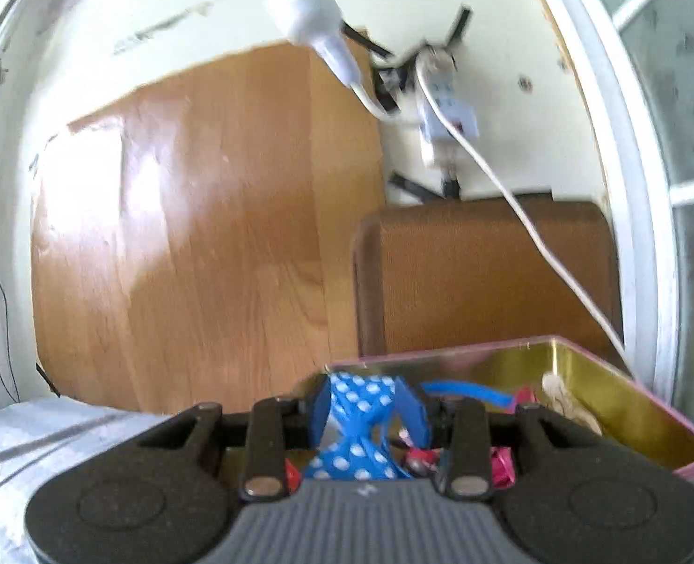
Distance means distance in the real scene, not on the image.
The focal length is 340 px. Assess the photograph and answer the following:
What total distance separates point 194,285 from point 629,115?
2.165 ft

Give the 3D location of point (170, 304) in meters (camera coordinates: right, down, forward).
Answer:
(-0.257, 0.030, 0.463)

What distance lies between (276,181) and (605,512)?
45.0 centimetres

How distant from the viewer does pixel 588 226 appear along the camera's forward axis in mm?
384

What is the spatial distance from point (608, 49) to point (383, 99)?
36.1 centimetres

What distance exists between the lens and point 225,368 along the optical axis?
18.34 inches

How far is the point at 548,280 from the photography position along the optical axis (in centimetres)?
39.0

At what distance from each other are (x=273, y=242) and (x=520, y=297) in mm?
318

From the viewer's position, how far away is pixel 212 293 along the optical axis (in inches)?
17.92

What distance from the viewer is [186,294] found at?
45.8cm

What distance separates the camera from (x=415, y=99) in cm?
41.1

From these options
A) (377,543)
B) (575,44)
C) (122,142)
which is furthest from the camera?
(122,142)

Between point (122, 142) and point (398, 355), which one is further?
point (122, 142)

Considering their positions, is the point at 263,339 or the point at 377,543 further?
the point at 263,339

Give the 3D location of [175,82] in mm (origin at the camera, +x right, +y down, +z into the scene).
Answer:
(-283, -328, 455)

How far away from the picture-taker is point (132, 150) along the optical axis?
18.24 inches

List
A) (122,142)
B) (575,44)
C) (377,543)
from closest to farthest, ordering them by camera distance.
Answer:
(377,543) < (575,44) < (122,142)

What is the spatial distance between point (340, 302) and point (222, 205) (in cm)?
20.5

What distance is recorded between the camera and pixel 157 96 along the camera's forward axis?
459 millimetres

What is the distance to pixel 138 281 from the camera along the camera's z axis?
46.6 centimetres

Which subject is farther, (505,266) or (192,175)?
(192,175)

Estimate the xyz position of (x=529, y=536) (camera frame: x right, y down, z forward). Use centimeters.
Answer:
(2.6, 3.6, 3.5)

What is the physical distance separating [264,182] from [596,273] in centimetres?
45.7
